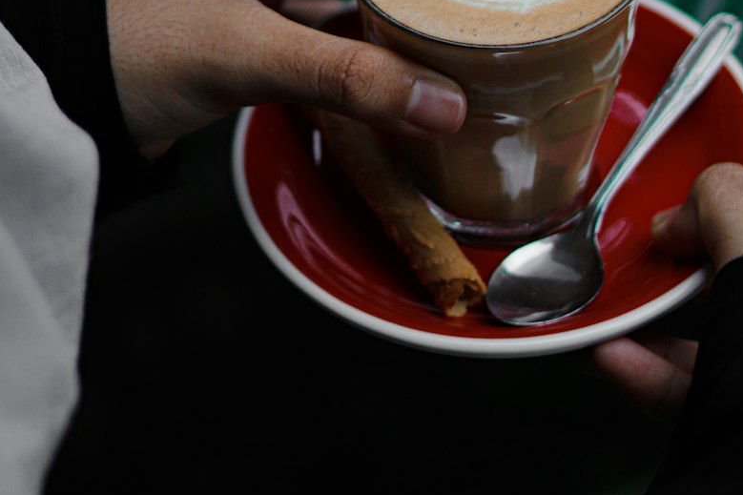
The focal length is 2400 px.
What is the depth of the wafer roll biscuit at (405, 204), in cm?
71.3
